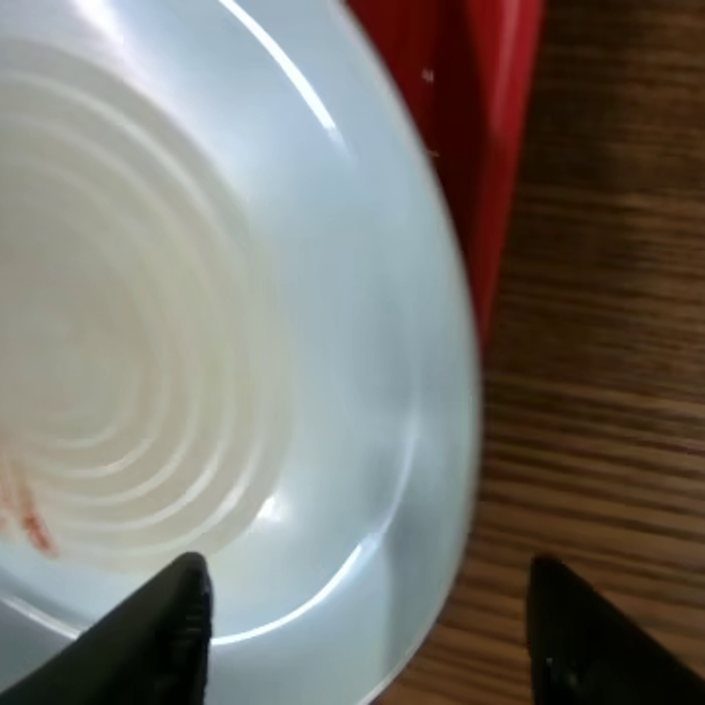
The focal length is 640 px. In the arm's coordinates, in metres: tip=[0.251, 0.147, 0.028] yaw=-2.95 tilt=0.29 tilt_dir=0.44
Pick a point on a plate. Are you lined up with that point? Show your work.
Plate: at (110, 343)
Spot straight below the gripper: (411, 463)
Gap right in the picture: about -0.067 m
Gap up in the picture: about 0.013 m
Picture right, in the arm's axes = (cos(yaw), sin(yaw)) = (cos(-2.95), sin(-2.95)) = (-0.982, -0.190)
Picture up, in the arm's axes = (-sin(yaw), cos(yaw)) = (0.190, -0.982)
Move = gap right * picture right + gap up * picture up = -0.067 * (-0.982, -0.190) + 0.013 * (0.190, -0.982) = (0.068, 0.000) m
Target = tip + move = (0.251, 0.147) + (0.068, 0.000) = (0.319, 0.147) m
Length of the move = sqrt(0.068^2 + 0.000^2) = 0.068 m
Lined up (within 0.02 m)? 0.068 >= 0.02, so no
